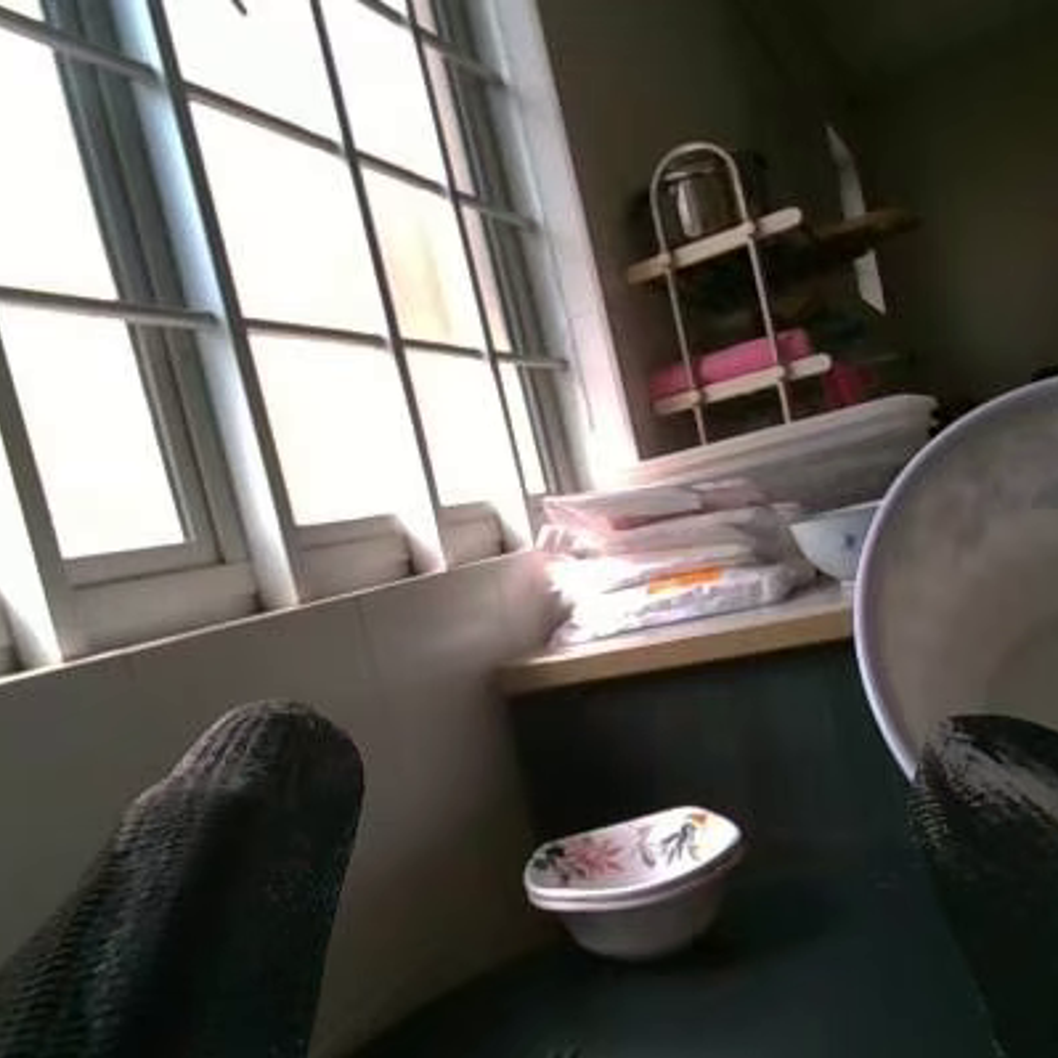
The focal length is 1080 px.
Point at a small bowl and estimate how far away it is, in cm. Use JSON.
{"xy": [650, 855], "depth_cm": 71.4}
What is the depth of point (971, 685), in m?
0.23
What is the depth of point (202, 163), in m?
0.73
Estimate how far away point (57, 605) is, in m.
0.55
